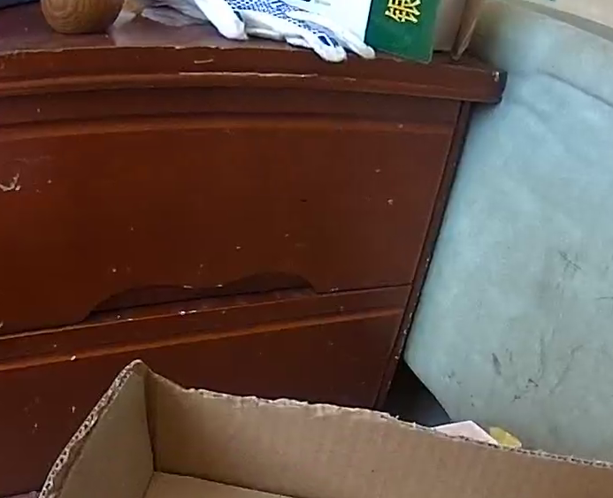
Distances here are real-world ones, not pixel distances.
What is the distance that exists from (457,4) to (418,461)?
1.242 ft

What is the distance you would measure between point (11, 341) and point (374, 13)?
367 mm

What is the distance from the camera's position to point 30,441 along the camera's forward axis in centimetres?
51.7

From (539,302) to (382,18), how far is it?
0.253 metres

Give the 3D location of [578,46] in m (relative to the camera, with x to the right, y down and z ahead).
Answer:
(0.211, -0.165, 0.470)

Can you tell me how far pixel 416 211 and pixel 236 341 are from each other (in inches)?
7.76

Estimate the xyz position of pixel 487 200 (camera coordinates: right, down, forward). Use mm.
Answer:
(159, -46, 567)

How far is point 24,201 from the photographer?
1.379 feet

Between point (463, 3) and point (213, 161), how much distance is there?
24.7cm

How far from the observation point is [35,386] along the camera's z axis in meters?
0.493

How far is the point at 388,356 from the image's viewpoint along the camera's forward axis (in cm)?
67.5

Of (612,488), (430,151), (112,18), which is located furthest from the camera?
(430,151)

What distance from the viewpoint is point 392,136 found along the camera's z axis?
53.1 cm

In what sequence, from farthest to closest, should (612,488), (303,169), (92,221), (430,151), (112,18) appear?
(430,151)
(303,169)
(92,221)
(112,18)
(612,488)

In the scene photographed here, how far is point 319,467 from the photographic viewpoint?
0.301 m

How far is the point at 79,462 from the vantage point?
22.2 centimetres

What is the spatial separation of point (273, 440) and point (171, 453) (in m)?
0.052

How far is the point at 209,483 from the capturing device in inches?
12.13

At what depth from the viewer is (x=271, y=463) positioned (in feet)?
0.995

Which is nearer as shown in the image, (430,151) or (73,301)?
(73,301)

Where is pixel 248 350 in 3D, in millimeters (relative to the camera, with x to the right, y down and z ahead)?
(-51, 89, 576)

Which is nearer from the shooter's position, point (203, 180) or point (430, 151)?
point (203, 180)

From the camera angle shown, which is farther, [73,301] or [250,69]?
[73,301]
